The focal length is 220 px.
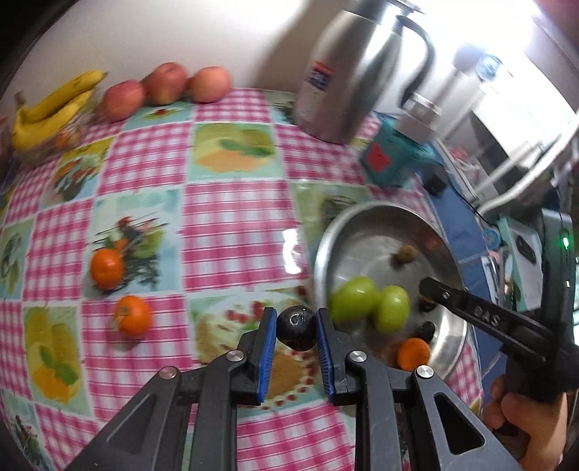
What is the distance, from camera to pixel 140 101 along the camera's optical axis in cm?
22.9

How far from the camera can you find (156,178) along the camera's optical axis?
0.211 metres

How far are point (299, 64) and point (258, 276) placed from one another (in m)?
0.394

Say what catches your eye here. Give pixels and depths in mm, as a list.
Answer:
- small round black fruit (296,327): 114 mm

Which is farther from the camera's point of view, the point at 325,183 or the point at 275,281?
the point at 325,183

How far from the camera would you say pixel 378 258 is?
0.835ft

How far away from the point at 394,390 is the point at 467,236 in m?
0.436

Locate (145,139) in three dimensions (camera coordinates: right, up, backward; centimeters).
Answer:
(-20.3, 15.9, -22.5)

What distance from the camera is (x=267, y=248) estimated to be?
0.219m

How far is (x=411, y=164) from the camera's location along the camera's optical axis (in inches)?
9.99

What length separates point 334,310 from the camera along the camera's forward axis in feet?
0.636

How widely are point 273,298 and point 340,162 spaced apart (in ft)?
0.728

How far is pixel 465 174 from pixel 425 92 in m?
0.250

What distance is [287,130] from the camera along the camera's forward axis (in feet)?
0.987

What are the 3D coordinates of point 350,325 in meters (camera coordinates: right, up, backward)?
(0.057, -0.071, -0.211)

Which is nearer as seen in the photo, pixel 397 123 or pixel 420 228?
pixel 397 123

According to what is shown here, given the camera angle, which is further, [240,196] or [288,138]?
[288,138]

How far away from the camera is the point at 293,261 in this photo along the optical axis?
222mm
